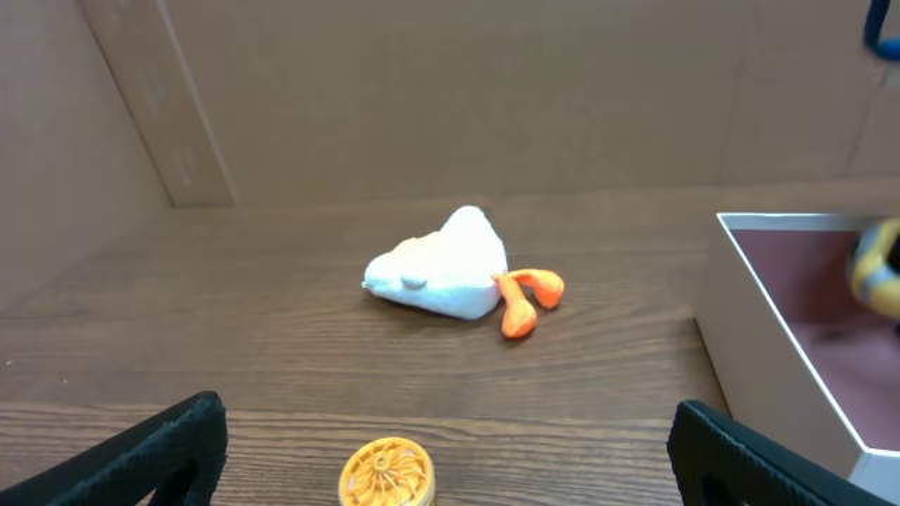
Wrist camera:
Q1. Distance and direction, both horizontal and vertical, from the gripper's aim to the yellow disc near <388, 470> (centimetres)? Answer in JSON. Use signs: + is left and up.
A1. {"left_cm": 3.4, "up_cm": -14.1}

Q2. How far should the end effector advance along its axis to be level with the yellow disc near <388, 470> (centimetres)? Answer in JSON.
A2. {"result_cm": 9.9}

